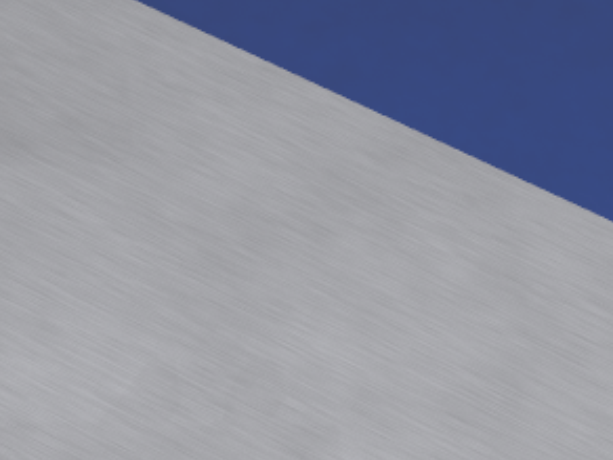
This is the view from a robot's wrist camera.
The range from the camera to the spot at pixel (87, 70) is 0.334 m.
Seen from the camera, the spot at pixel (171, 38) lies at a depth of 0.349 m.
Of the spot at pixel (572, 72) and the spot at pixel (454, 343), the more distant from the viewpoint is the spot at pixel (572, 72).
